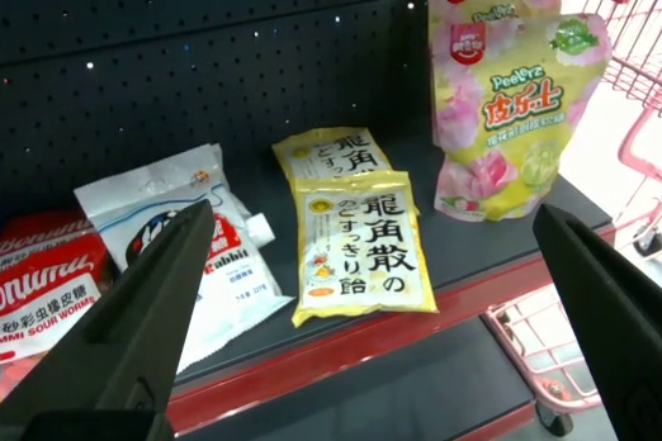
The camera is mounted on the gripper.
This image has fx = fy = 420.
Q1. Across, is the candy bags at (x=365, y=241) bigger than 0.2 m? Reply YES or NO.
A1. NO

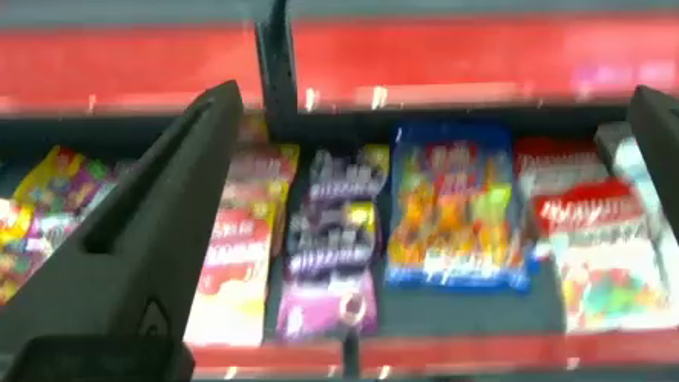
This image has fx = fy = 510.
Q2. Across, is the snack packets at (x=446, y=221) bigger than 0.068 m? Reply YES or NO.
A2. YES

